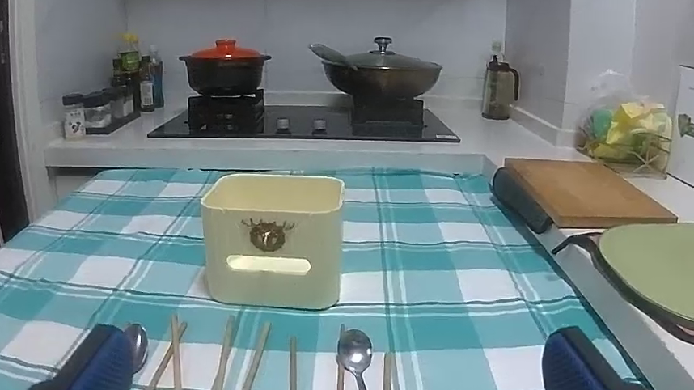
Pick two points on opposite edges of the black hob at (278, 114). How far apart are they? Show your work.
True size: about 70.3 cm
Edge pixels: (181, 113), (437, 117)
Size in the image = sqrt((437 - 181)^2 + (117 - 113)^2) = 256 px
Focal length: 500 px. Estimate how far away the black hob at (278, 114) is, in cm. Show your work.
Distance = focal length * true size / size in the image = 500 * 70.3 / 256 = 137.3 cm
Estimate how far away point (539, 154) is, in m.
1.069
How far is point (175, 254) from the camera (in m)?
0.690
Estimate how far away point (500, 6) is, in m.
1.499
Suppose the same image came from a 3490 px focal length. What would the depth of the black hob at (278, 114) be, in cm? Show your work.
Distance = focal length * true size / size in the image = 3490 * 70.3 / 256 = 958.4 cm
